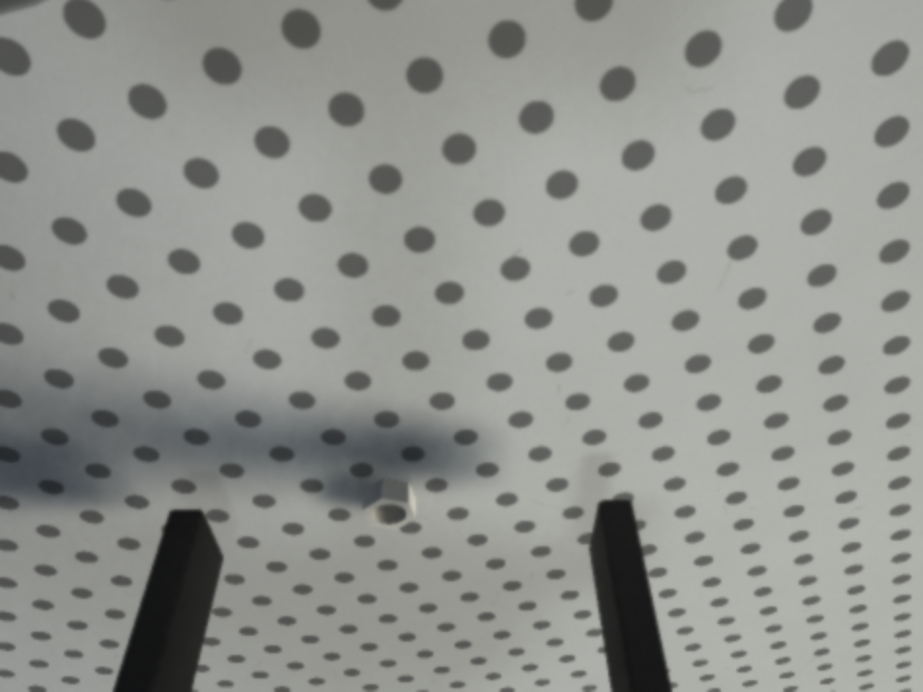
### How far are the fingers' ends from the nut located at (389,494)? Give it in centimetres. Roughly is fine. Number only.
1

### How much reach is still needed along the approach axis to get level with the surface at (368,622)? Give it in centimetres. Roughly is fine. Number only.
1

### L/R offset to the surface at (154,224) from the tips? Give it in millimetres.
33 to the left

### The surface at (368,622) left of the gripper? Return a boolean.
true

